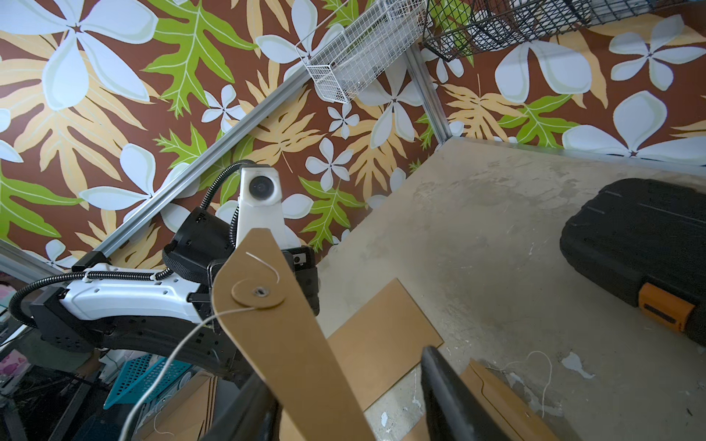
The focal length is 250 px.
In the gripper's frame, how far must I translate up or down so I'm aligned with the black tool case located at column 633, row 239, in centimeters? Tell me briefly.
Move the gripper 6.9 centimeters down.
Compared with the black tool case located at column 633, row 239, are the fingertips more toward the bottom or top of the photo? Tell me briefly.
The fingertips are closer to the bottom edge than the black tool case located at column 633, row 239.
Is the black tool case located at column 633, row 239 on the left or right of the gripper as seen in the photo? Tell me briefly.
Right, that's it.
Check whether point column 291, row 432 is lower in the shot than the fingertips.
Yes.
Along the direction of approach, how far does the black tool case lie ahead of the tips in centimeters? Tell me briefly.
20.3 centimeters from the fingertips.
